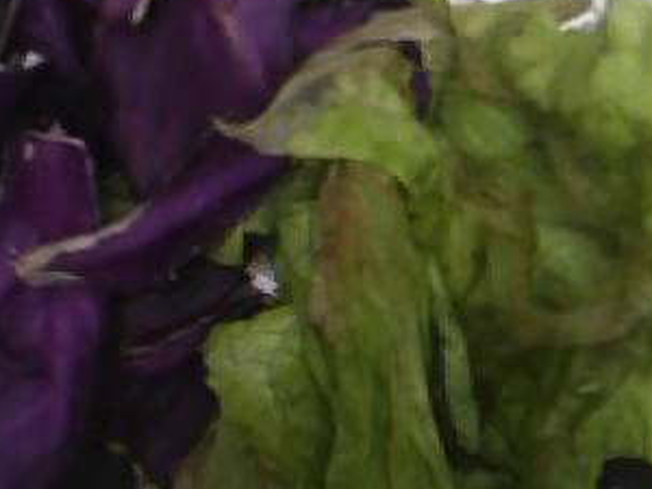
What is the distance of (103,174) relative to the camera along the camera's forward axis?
158mm

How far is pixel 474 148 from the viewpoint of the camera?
0.15 m

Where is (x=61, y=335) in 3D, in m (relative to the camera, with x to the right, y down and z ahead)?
(-0.040, 0.014, 0.163)

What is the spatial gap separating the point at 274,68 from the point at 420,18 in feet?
0.07

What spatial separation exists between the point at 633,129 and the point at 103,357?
0.285 ft

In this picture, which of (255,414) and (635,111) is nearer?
(635,111)

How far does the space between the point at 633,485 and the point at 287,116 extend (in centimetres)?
6.4

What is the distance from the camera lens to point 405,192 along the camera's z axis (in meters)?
0.14

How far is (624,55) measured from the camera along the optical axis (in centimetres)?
12.4

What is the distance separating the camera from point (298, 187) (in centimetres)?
15.3

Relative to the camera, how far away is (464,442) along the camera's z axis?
150mm

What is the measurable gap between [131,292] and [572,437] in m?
0.07

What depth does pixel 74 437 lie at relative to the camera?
164 millimetres

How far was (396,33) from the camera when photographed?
0.486 ft

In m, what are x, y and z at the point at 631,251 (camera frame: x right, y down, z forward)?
(0.039, 0.001, 0.133)

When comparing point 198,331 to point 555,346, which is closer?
point 555,346

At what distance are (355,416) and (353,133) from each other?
39mm

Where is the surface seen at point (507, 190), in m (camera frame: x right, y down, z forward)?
(0.026, -0.008, 0.149)

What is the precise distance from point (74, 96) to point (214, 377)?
44 millimetres

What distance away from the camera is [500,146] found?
15.2 centimetres

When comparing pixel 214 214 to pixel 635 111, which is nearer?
pixel 635 111
